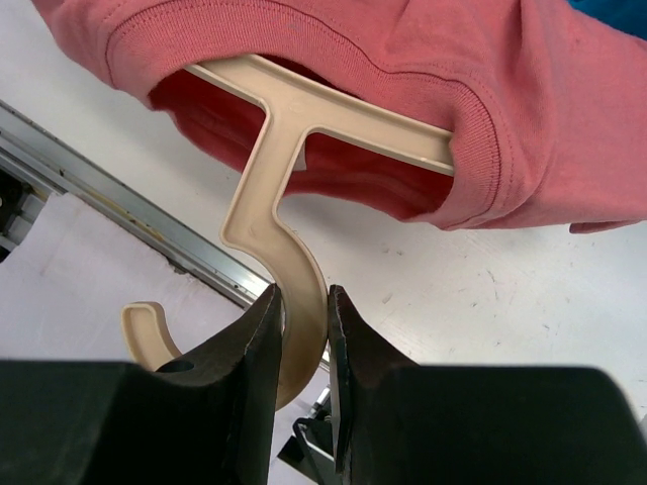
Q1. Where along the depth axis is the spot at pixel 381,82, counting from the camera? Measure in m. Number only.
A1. 0.14

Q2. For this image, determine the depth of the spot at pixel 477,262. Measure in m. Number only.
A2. 0.43

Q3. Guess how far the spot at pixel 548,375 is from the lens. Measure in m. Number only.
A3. 0.03

